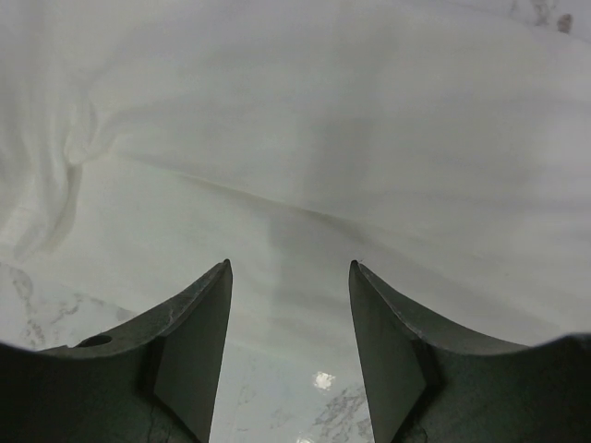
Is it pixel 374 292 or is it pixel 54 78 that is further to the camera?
pixel 54 78

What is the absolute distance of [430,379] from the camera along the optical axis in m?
0.062

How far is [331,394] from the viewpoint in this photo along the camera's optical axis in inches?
8.56

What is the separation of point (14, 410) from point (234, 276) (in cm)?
17.0

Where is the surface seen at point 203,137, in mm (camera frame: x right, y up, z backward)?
(-50, 47, -198)

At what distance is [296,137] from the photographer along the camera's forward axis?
196mm

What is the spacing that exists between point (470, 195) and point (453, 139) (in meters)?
0.032

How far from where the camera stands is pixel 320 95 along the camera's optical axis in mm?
192

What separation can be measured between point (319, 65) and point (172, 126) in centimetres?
8.7

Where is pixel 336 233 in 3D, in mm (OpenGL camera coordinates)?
(24, -7, -203)

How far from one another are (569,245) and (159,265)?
0.760 feet

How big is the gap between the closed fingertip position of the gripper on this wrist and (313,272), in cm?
6.0

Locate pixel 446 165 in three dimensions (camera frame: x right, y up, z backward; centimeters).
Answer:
(8.3, 3.1, -19.5)

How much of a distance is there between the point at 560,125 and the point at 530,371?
19.9cm

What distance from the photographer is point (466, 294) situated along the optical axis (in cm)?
20.4

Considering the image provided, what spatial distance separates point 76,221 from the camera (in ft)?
0.678

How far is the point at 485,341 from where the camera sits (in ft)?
0.232

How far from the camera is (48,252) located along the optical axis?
0.210 m

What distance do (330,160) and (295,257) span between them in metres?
0.057

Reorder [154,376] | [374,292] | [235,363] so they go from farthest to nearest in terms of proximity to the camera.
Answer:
[235,363] → [374,292] → [154,376]

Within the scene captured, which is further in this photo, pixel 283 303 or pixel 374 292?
pixel 283 303

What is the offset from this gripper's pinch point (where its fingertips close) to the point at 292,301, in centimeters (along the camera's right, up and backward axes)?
(0.1, -2.5, -6.1)

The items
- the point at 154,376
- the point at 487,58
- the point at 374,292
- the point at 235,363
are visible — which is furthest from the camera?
the point at 235,363

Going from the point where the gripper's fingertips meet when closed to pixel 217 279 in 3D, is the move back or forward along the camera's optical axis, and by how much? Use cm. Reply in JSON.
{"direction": "back", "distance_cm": 2.5}

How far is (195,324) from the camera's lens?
0.314 ft

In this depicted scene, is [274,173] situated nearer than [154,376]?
No

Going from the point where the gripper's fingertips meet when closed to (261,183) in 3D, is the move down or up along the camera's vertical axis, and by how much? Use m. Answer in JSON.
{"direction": "up", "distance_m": 0.042}
